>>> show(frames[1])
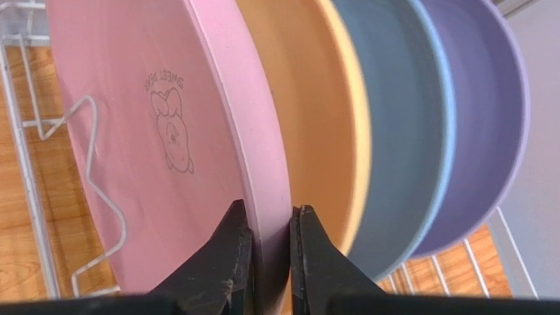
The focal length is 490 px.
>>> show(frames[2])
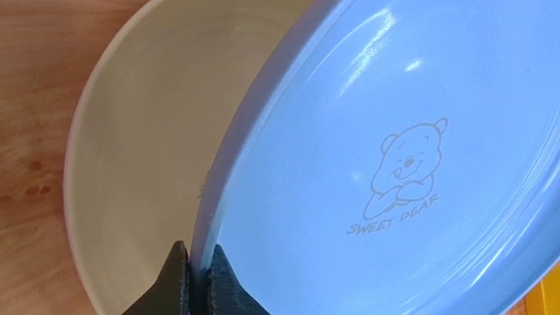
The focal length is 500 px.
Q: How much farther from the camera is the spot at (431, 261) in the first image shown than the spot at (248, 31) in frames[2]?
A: 20.1 centimetres
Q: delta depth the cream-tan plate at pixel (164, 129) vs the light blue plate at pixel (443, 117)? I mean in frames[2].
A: 6.1 centimetres
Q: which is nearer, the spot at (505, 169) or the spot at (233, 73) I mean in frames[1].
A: the spot at (233, 73)
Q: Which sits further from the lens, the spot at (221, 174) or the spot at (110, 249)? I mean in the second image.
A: the spot at (110, 249)
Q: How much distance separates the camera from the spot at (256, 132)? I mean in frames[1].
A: 11.3 centimetres
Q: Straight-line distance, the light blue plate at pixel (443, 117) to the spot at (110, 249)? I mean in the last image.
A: 14.2 centimetres
